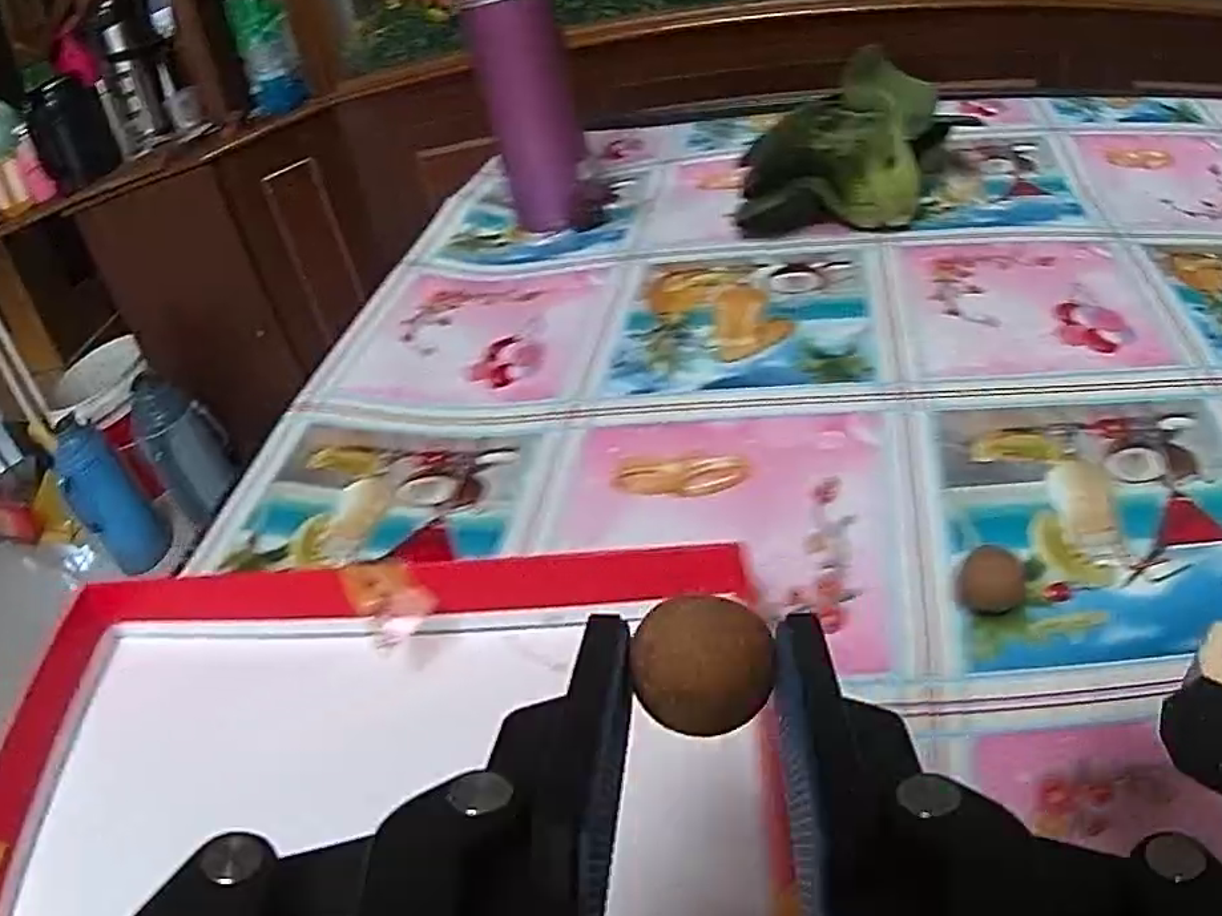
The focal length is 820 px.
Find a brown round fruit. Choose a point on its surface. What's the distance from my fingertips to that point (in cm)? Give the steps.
Where the fingertips would meet: pixel (694, 649), depth: about 13.1 cm
Brown round fruit: pixel (701, 654), depth: about 10.8 cm
Ahead = object depth - fingertip depth = 10.8 - 13.1 = -2.3 cm
Right of the fingertips: about 0.1 cm
Down from the fingertips: about -0.5 cm
Distance = sqrt(ahead^2 + right^2 + down^2) = sqrt((-2.3)^2 + 0.1^2 + (-0.5)^2) = 2.4 cm
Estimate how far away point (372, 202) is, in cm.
140.6
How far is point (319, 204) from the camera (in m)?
1.35
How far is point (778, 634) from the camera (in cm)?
11.7
